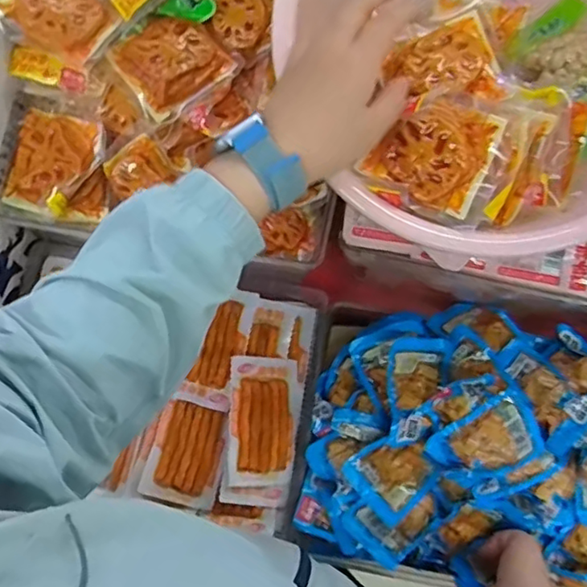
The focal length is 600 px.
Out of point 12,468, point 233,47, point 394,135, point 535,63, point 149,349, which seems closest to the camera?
point 12,468

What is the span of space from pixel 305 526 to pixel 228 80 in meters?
0.418

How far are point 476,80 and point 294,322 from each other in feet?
0.920

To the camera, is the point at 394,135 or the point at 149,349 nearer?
the point at 149,349

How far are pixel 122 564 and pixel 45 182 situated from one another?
1.206ft

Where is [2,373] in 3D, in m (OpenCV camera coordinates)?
(-0.158, 0.044, 0.325)

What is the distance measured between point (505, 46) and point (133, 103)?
328mm

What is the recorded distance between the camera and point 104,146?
527 mm

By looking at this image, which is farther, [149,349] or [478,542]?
[478,542]

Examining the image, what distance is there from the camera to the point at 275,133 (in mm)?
382

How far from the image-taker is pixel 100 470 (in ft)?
1.187

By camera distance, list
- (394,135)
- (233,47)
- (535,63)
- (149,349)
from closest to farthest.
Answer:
(149,349), (394,135), (535,63), (233,47)

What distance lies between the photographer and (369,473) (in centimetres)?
55.1

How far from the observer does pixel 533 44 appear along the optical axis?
50.5cm

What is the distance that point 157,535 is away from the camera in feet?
0.993

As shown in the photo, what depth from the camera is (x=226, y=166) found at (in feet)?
1.249

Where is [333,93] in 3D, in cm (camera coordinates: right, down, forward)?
(2.5, -12.6, 37.7)

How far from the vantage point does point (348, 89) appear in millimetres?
376

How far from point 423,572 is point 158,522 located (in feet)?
1.178

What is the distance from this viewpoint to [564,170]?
475 millimetres

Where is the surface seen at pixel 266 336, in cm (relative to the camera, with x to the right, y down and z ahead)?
(-2.7, 4.3, 59.4)

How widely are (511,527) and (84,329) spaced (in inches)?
17.18

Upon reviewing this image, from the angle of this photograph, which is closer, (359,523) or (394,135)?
(394,135)
